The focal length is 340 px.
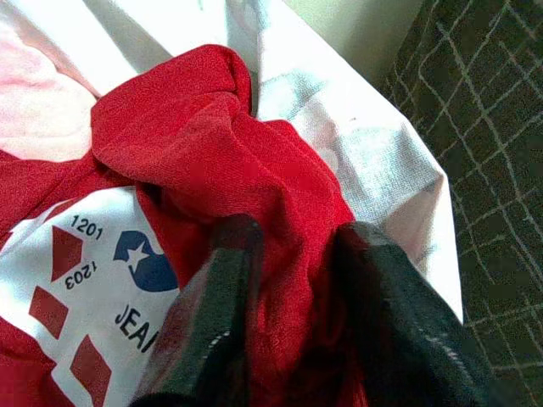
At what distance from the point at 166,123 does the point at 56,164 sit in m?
0.07

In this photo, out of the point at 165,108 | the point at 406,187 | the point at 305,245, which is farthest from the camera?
the point at 165,108

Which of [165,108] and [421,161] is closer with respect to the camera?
[421,161]

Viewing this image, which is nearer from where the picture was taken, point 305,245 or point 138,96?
point 305,245

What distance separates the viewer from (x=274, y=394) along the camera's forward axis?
0.08 metres

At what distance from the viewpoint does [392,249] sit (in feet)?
0.25

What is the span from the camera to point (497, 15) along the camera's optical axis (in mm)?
154

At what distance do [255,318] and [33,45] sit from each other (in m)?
0.18

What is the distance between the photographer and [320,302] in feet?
0.29

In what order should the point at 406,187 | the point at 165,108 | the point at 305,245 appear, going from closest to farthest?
the point at 305,245 < the point at 406,187 < the point at 165,108

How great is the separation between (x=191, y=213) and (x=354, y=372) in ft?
0.23

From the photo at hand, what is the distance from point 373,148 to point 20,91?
17.1 centimetres

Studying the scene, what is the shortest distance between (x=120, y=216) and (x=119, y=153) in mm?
34

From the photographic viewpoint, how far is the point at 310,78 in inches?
6.01

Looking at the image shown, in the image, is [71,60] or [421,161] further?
[71,60]

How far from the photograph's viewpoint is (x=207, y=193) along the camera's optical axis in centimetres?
10.7

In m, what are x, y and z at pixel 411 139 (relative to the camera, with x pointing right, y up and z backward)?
(0.054, 0.023, -0.129)

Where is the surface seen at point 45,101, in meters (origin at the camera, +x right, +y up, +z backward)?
(-0.113, 0.050, -0.172)

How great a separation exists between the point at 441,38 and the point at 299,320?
17.7cm

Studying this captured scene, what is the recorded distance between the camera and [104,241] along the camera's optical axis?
0.14 m

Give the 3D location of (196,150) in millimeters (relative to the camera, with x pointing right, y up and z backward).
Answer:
(-24, 16, -110)

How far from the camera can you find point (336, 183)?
0.11 m

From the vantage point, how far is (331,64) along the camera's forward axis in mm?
155
